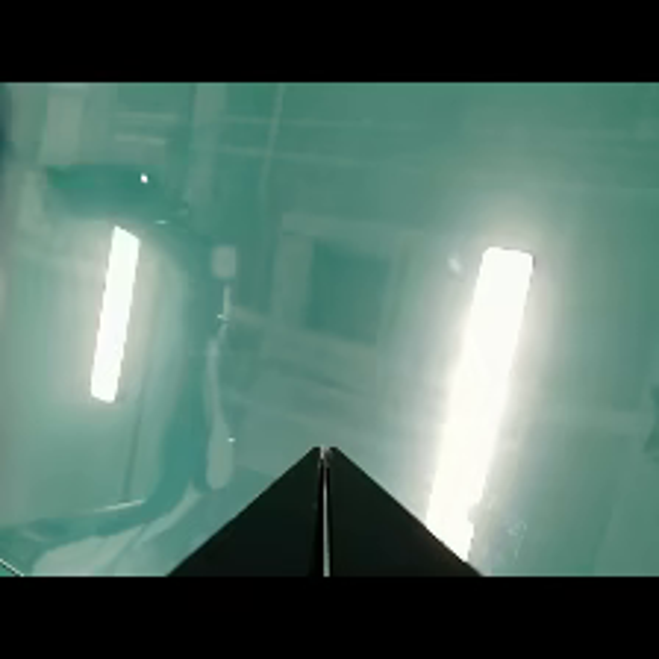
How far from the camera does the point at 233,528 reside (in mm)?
122

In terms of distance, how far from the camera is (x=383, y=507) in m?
0.13

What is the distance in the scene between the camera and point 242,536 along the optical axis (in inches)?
4.63

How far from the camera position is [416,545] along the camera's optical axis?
11.3 centimetres

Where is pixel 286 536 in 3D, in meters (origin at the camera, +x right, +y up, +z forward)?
(0.000, -0.030, 0.118)

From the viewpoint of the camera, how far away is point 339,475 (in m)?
0.15

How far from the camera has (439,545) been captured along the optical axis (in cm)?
11.4

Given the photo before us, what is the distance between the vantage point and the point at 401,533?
0.387 ft

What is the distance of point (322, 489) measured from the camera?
145 millimetres

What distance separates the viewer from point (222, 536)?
0.387 feet
